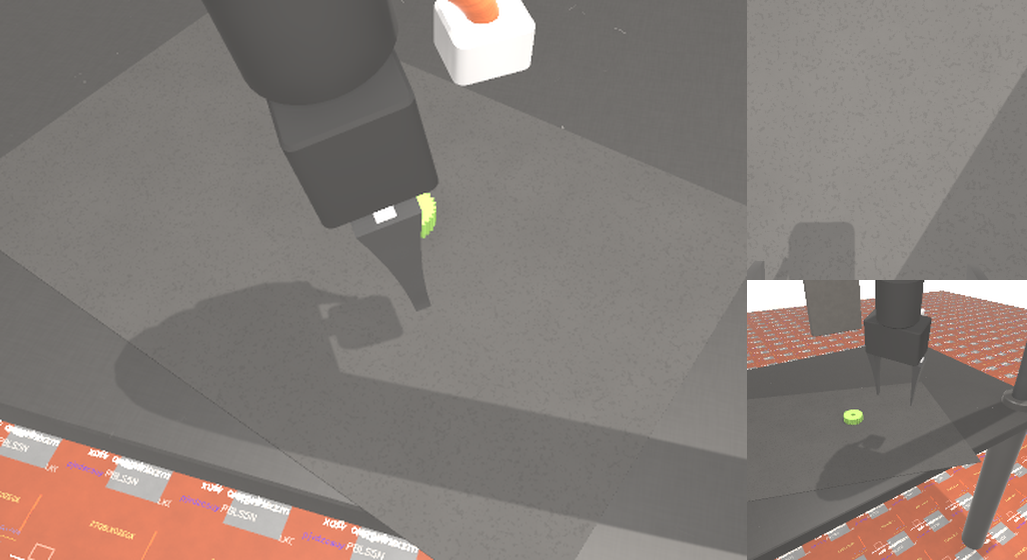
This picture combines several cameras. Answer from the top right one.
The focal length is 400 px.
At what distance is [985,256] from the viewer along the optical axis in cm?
23.7

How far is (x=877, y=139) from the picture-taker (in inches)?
9.69

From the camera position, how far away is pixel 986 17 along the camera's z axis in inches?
9.79

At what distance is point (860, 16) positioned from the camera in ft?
0.829

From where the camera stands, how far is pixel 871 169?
245mm

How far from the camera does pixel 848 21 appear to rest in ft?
0.830

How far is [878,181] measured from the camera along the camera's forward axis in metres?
0.244

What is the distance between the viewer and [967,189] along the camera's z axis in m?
0.241

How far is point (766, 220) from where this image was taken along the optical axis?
9.66 inches
